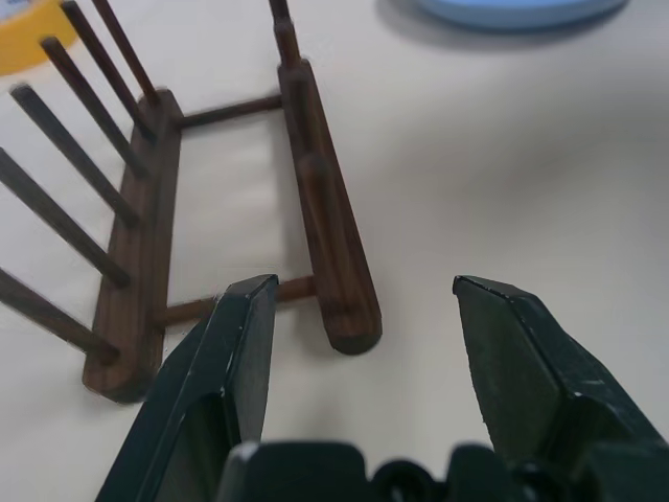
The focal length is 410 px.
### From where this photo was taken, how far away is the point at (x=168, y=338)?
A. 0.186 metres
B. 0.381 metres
A

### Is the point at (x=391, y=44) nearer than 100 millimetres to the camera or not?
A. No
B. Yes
A

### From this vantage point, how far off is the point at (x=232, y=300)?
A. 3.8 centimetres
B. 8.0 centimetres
B

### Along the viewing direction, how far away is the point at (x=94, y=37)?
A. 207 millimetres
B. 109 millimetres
A

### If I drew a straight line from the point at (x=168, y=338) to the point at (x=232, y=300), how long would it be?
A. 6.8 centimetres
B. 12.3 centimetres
B

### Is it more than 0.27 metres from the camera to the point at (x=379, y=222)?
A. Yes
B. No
B

